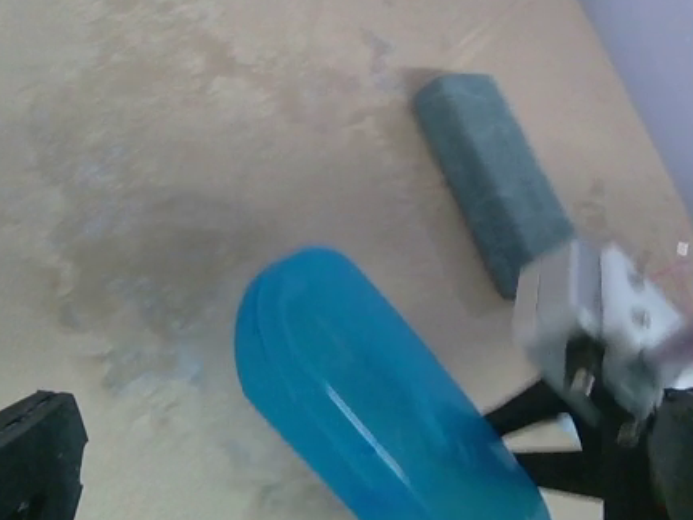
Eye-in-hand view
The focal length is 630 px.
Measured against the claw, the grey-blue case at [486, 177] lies right.
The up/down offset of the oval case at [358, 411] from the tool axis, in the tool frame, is 3 in down.
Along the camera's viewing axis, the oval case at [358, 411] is 8 in out.
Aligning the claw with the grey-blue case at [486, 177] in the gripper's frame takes 3 in right and 4 in down.
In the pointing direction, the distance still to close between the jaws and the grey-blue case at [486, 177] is 12 in.
